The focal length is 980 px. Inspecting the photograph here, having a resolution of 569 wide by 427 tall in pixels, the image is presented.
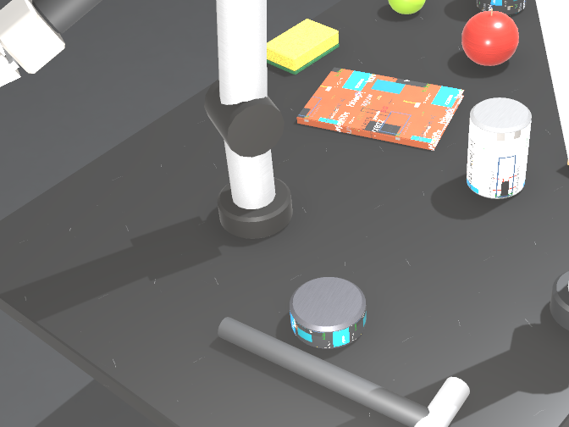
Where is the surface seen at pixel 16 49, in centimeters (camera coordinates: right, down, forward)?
(-26.2, -16.0, 95.4)

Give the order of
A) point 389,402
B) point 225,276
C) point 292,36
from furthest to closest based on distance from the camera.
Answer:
1. point 292,36
2. point 225,276
3. point 389,402

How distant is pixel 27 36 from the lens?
0.952 m

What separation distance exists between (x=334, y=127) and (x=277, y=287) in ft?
1.053

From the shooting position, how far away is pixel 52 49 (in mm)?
967

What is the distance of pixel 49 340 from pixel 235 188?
28.6cm

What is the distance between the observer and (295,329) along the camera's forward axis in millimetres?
1084

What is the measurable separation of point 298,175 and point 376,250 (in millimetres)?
182

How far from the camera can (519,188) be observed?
4.081 ft

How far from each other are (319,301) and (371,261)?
0.397ft

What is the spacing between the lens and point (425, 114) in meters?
1.382

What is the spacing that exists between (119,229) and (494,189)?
48.1cm

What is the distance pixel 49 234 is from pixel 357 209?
15.72 inches

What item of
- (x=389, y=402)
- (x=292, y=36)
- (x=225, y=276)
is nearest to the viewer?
(x=389, y=402)

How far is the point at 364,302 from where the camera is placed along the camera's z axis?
1.081 metres

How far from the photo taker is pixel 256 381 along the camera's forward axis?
1048 mm

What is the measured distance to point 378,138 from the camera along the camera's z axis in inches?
53.68

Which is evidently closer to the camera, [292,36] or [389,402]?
[389,402]

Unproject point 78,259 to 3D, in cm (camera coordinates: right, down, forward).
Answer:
(-25.8, 5.8, 122.0)

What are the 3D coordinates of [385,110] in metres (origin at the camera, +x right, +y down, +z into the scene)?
(0.145, -0.147, 1.398)

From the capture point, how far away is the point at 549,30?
2.837ft

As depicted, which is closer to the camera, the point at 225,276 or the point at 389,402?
the point at 389,402
